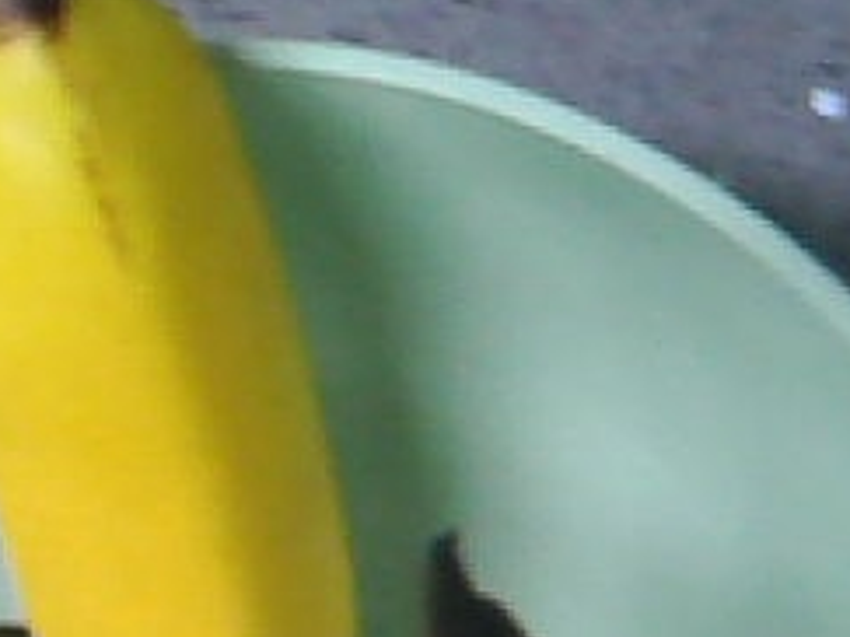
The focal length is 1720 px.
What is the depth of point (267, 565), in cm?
19.4
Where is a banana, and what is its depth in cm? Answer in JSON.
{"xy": [85, 243], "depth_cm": 17.2}
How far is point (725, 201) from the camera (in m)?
0.179
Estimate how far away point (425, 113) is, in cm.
19.5
